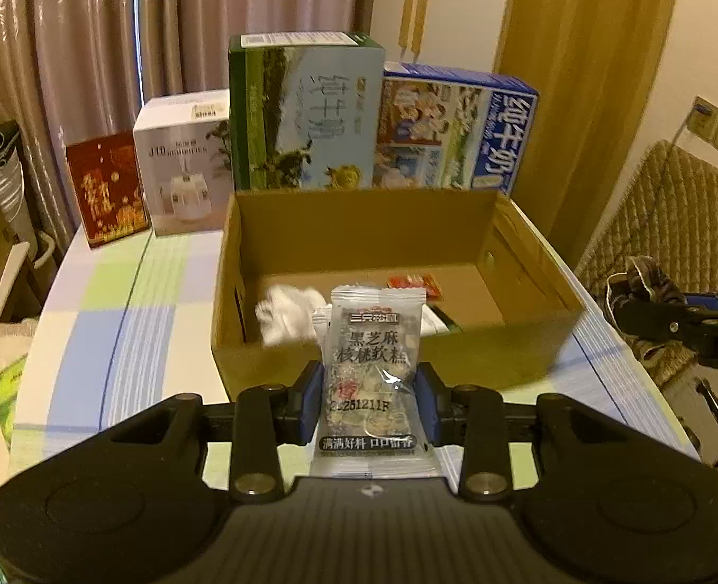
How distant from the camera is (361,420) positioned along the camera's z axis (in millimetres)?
136

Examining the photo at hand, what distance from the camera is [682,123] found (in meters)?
0.65

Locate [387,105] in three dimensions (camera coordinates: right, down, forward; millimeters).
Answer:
(42, -280, 546)

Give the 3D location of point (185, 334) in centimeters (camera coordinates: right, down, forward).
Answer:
(-20.7, 5.3, 43.9)

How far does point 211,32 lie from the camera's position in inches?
42.18

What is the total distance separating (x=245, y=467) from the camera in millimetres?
67

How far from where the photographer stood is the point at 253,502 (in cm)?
5.8

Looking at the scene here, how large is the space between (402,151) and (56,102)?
134.6 centimetres

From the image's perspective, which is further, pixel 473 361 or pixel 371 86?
pixel 371 86

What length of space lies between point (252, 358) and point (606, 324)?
500mm

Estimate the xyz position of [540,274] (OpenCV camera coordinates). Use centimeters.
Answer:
(20.1, -1.8, 40.6)

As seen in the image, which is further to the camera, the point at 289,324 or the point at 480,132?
the point at 480,132

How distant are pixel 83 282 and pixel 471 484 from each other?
58.6cm

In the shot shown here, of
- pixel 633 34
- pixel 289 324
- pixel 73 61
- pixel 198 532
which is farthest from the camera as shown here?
pixel 73 61

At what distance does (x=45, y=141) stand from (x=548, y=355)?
5.519 ft

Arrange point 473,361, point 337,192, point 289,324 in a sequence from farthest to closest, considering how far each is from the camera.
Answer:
point 337,192
point 289,324
point 473,361

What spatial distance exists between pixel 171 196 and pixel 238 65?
212mm

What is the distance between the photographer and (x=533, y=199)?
0.87 m

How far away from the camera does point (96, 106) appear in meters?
1.12

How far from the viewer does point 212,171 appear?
50.7cm

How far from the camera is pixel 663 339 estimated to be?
0.542 feet

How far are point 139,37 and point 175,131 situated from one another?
3.213ft

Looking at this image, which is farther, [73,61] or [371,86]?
[73,61]
